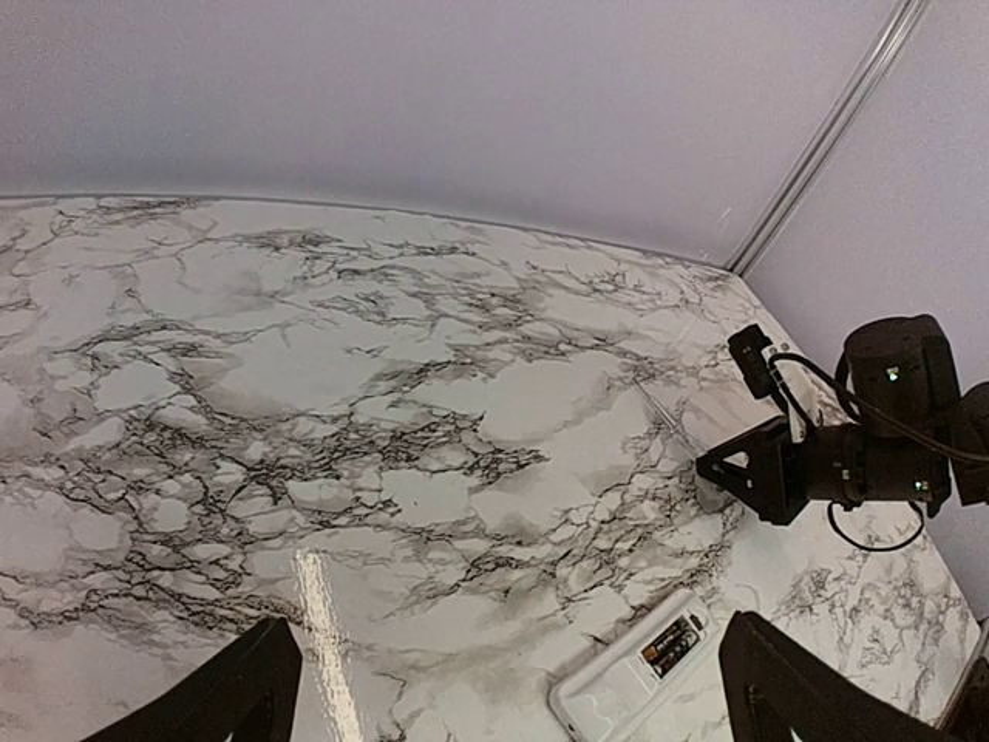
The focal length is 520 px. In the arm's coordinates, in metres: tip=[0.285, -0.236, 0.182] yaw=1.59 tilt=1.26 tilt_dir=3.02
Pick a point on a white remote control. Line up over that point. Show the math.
White remote control: at (615, 691)
Where the gripper would land: (367, 740)
Error right in the image: about 0.127 m
Error up in the image: about 0.032 m
Image right, in the arm's axes = (cos(yaw), sin(yaw)) = (cos(1.59), sin(1.59)) = (-0.019, 1.000)
Image up, in the arm's axes = (-sin(yaw), cos(yaw)) = (-1.000, -0.019)
Move = error right * image right + error up * image up = 0.127 * (-0.019, 1.000) + 0.032 * (-1.000, -0.019) = (-0.034, 0.126) m
Goal = tip + move = (0.285, -0.236) + (-0.034, 0.126) = (0.251, -0.110) m
Distance to move = sqrt((-0.034)^2 + 0.126^2) = 0.131 m
Lined up before moving (within 0.02 m)? 0.131 >= 0.02, so no
